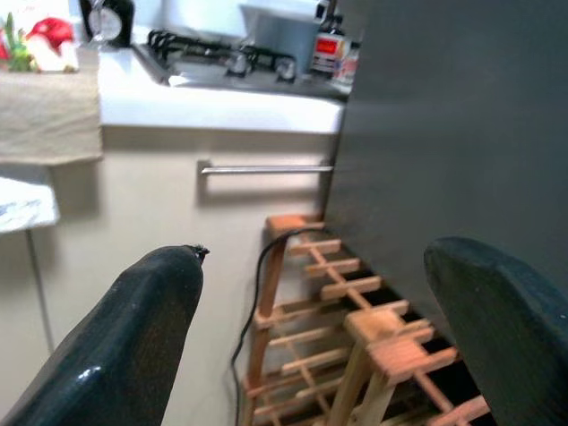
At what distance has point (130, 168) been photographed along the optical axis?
1.320 feet

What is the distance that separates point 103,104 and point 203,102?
9.9cm

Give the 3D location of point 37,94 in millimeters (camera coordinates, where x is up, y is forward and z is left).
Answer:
(101, 314, 210)

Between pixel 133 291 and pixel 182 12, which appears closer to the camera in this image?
pixel 133 291

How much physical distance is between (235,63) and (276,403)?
1.831ft

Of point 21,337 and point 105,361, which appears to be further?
point 21,337

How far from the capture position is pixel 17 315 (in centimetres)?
42.9

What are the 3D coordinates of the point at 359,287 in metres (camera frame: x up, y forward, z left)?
(-0.086, 0.423, -0.088)

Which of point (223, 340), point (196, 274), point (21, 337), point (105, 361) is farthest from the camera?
point (223, 340)

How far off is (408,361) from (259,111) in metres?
0.307

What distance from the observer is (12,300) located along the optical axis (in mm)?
418

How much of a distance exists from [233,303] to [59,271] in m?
0.240

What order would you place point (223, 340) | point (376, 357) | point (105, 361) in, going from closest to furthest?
1. point (105, 361)
2. point (376, 357)
3. point (223, 340)

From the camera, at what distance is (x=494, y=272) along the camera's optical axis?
7.3 centimetres

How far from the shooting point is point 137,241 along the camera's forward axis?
1.469 feet

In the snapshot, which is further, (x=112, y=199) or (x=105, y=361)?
(x=112, y=199)

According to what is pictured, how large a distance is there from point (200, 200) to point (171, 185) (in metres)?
0.041

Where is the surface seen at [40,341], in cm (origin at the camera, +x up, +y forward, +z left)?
(-16.0, 45.9, 30.3)

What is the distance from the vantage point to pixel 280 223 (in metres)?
0.507

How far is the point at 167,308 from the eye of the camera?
7.5 cm

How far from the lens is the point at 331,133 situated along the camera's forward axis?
49.1 cm

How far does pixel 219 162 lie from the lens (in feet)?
1.460

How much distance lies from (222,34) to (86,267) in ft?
1.628
